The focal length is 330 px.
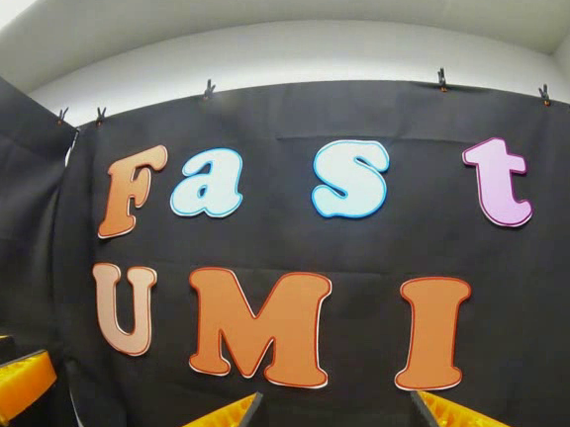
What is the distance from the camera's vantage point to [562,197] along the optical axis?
0.612 m

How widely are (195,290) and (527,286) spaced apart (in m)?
0.812

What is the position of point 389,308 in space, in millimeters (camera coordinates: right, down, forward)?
(221, 230, 620)

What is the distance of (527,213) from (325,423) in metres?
0.769

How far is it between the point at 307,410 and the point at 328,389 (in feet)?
0.268

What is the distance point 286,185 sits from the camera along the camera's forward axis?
785 millimetres

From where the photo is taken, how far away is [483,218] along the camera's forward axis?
640mm

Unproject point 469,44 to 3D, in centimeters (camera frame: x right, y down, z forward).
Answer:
(134.2, -159.9, 185.0)

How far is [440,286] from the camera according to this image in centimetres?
60.7

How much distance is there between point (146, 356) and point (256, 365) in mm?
337

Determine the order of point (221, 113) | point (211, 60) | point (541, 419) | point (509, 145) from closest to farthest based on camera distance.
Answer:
1. point (541, 419)
2. point (509, 145)
3. point (221, 113)
4. point (211, 60)

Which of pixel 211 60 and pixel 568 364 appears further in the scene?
pixel 211 60

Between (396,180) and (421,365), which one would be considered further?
(396,180)

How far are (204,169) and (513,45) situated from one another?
2739 millimetres

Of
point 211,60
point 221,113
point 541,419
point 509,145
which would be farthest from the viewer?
point 211,60

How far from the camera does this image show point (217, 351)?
682mm

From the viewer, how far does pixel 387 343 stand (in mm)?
596

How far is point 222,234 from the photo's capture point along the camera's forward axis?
2.555 ft

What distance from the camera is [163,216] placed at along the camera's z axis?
843 millimetres

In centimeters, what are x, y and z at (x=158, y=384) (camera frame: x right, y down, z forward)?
(-37.2, 50.6, 70.2)

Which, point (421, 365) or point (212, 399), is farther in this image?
point (212, 399)

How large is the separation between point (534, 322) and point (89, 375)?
1.281 m

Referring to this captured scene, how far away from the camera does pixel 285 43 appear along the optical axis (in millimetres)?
2004
